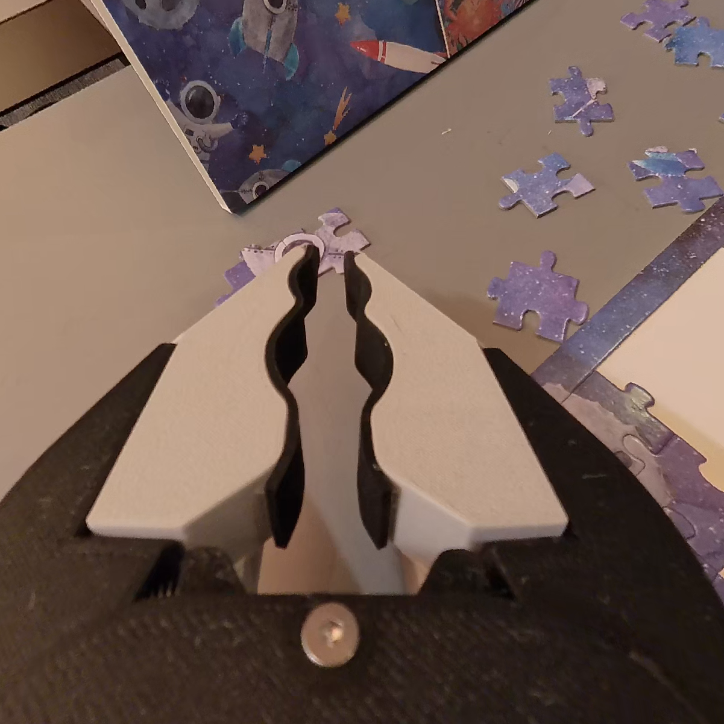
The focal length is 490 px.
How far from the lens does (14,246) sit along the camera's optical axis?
226 millimetres

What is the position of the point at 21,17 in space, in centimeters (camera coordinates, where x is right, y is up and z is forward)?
(-24.0, 24.3, 30.2)

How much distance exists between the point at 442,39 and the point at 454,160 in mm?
76

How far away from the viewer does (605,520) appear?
7.0cm

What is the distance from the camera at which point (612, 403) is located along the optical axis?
18.1cm

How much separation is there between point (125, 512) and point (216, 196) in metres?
0.182

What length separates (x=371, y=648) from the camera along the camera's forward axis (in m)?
0.054

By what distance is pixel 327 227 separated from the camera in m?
0.217

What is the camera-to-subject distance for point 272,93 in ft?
0.662

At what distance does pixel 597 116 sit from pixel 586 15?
0.083m

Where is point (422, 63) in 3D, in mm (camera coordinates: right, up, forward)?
(32, 161, 243)

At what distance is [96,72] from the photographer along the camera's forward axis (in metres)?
0.282

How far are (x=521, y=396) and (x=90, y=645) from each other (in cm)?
6.9

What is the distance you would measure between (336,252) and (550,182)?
0.342 feet

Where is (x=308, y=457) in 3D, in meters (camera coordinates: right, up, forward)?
(-0.020, -0.033, 0.181)

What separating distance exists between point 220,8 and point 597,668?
0.222m

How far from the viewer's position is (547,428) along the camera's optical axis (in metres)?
0.082

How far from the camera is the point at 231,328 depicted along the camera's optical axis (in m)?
0.099
